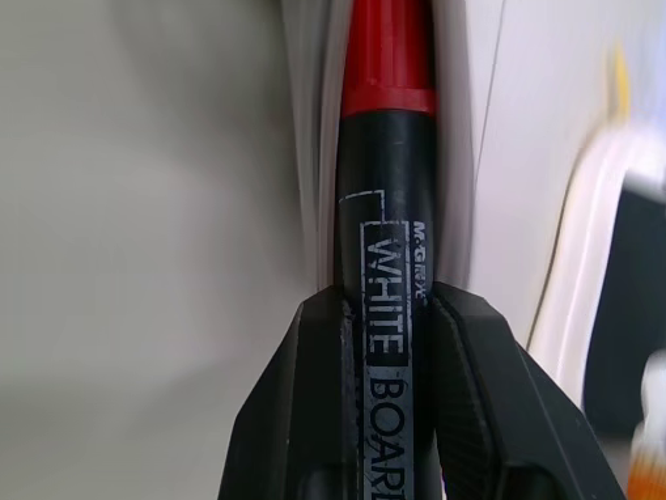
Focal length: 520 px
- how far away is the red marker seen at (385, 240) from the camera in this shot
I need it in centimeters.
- around 8.6cm
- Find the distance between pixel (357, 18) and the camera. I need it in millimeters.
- around 90mm
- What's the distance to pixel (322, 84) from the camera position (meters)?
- around 0.098m
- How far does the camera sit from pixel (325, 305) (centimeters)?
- around 8.7cm
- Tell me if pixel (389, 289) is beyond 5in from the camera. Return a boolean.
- false
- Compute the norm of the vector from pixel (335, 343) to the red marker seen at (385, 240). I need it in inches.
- around 0.8in
